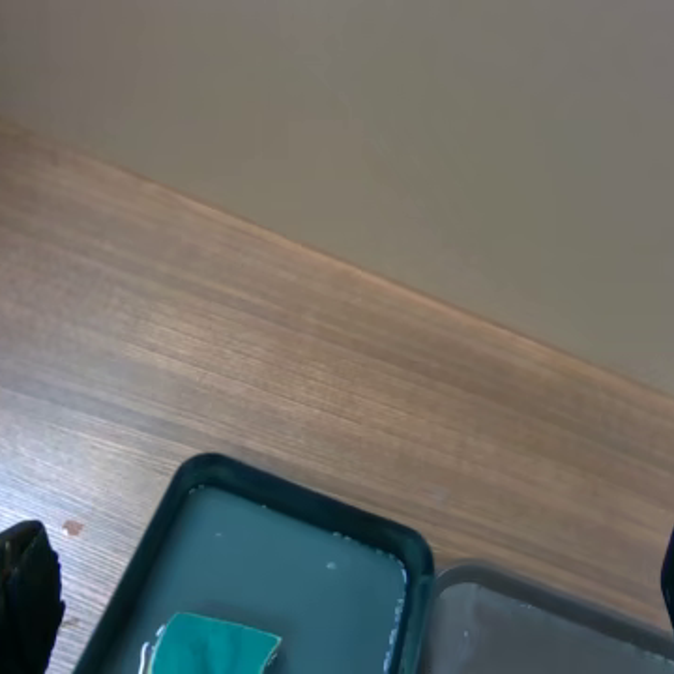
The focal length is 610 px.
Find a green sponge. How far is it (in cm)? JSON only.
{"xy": [205, 644], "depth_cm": 35.3}
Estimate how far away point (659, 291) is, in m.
0.552
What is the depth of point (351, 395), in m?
0.529
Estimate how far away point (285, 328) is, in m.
0.556
